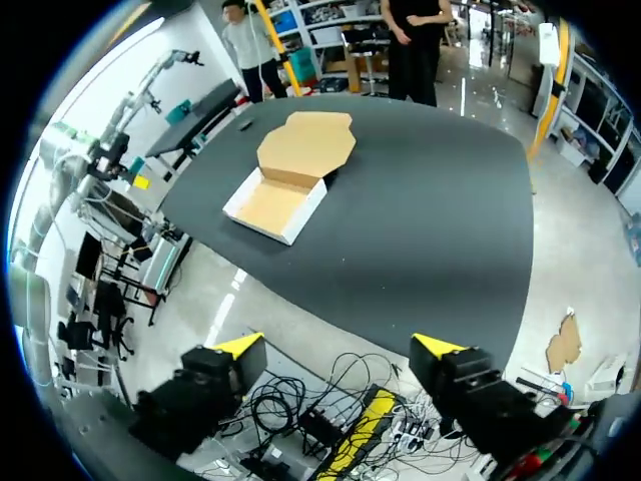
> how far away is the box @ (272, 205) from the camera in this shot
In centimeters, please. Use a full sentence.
Along the camera's viewing axis, the box @ (272, 205) is 45 cm out.
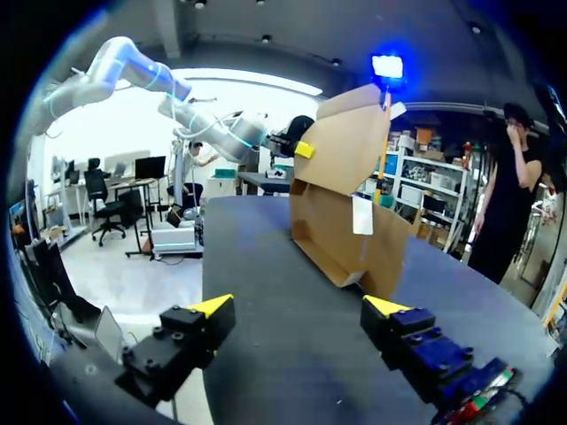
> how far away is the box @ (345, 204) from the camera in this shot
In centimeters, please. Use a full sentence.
Along the camera's viewing axis, the box @ (345, 204) is 30 cm out.
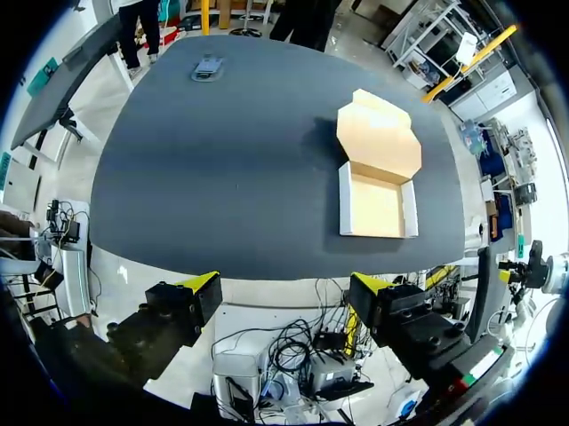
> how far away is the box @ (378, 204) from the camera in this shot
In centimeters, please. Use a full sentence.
Along the camera's viewing axis, the box @ (378, 204) is 39 cm out.
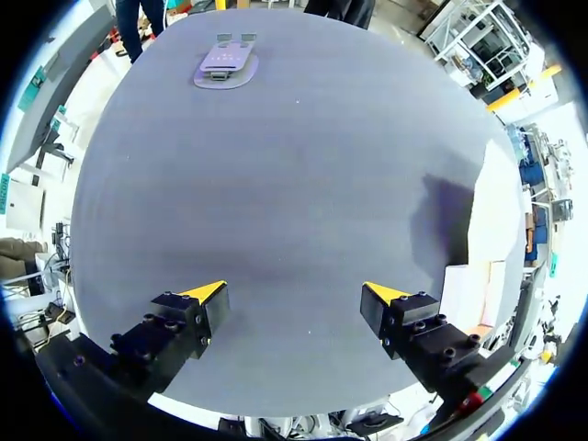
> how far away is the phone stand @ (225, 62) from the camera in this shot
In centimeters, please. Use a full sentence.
Along the camera's viewing axis, the phone stand @ (225, 62) is 17 cm out.
